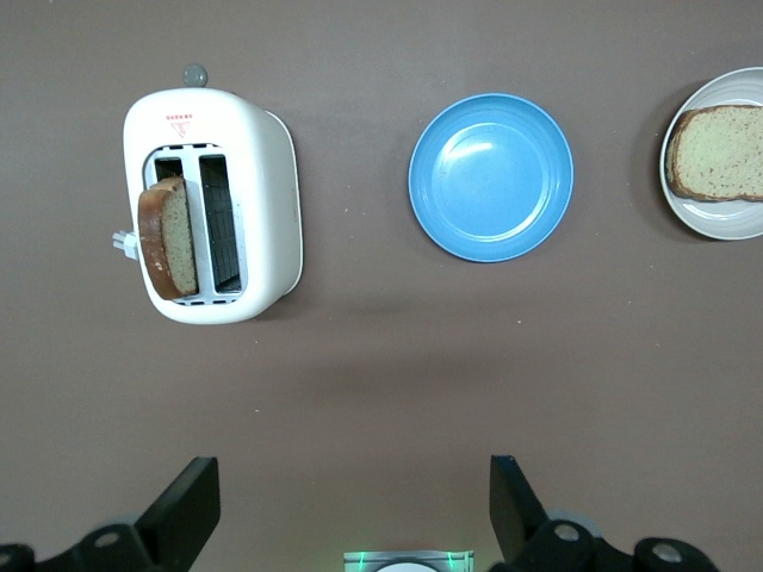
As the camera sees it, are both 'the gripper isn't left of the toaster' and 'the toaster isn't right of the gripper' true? yes
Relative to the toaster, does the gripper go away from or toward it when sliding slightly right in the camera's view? away from
